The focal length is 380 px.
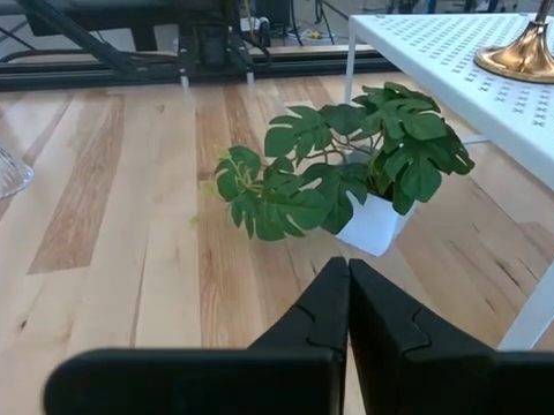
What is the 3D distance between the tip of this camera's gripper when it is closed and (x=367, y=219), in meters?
0.193

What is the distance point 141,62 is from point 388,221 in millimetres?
538

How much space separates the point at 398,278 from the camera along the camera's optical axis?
0.992 feet

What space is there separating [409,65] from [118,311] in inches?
11.11

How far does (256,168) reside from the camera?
318mm

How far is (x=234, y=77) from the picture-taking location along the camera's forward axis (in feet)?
2.143

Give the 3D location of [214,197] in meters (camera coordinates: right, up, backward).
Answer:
(-0.063, 0.010, -0.396)

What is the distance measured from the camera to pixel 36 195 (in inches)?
15.95

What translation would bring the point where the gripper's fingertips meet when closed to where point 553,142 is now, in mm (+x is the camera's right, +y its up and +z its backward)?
(111, 51, -60)

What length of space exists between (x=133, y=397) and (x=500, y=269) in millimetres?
342

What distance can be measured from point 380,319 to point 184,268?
0.272 meters

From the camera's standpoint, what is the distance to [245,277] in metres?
0.309

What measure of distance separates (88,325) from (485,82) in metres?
0.318

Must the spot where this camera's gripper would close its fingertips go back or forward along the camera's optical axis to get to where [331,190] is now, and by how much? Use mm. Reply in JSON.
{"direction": "forward", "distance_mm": 163}

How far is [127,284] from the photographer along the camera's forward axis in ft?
1.011

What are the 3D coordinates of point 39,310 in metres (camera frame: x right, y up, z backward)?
(-0.172, -0.075, -0.290)

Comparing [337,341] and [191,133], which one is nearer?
[337,341]

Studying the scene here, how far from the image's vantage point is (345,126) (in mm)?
285

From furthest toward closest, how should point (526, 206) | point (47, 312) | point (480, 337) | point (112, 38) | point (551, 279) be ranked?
point (112, 38) > point (526, 206) > point (47, 312) > point (480, 337) > point (551, 279)

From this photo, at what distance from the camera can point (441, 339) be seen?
0.190ft

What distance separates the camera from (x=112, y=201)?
15.51 inches

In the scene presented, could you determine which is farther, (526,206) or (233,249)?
(526,206)

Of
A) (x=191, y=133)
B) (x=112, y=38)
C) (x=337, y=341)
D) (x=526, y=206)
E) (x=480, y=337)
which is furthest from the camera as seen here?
(x=112, y=38)

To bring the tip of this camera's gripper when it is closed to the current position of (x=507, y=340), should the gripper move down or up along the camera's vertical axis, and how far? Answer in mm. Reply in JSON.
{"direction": "down", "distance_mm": 58}

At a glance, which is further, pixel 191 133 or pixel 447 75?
pixel 191 133

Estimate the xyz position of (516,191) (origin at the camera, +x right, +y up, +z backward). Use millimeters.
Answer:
(268, 18, -394)

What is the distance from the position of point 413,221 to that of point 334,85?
0.359 m
